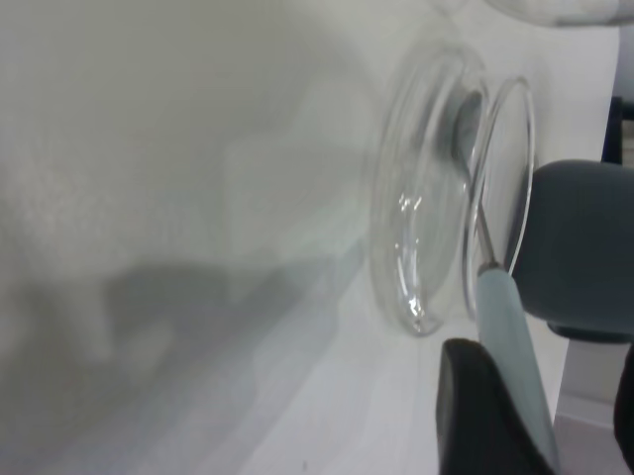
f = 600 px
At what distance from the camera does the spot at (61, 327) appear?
8.0 cm
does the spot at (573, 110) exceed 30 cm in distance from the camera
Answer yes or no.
yes
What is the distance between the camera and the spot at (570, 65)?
42.2 cm
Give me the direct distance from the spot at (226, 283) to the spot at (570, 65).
38.6 cm
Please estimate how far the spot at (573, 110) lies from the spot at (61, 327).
47.2 cm
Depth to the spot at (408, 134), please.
17.3 cm
